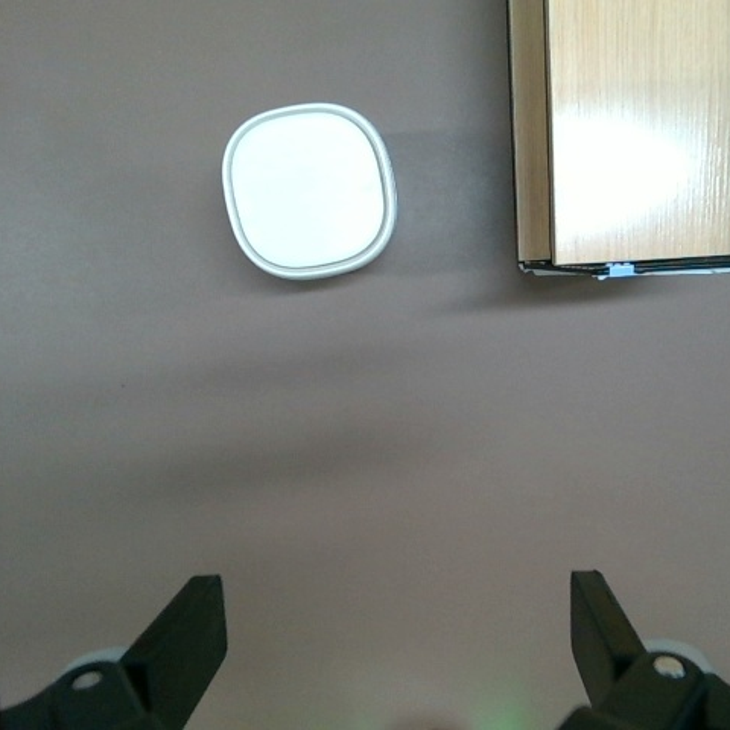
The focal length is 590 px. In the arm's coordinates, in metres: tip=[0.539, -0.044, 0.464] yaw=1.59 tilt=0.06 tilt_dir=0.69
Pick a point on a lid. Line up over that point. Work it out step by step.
Lid: at (309, 190)
Where the gripper would land: (414, 338)
Offset right in the image ≈ -0.076 m
Offset up in the image ≈ 0.135 m
Image right, in the arm's axes = (cos(yaw), sin(yaw)) = (cos(1.59), sin(1.59)) = (-0.019, 1.000)
Image up, in the arm's axes = (-sin(yaw), cos(yaw)) = (-1.000, -0.019)
Move = offset right × image right + offset up × image up = -0.076 × (-0.019, 1.000) + 0.135 × (-1.000, -0.019) = (-0.134, -0.079) m
New position = tip + move = (0.539, -0.044) + (-0.134, -0.079) = (0.405, -0.123) m
Length of the move = √((-0.134)² + (-0.079)²) = 0.156 m
Lined up before the move (within 0.02 m)? 0.156 ≥ 0.02, so no
